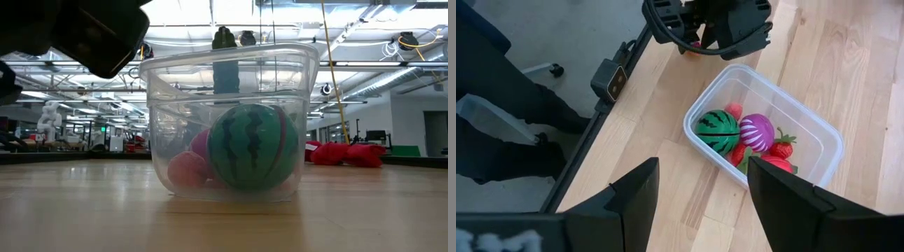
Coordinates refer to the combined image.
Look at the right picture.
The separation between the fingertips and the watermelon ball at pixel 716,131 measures 6.8in.
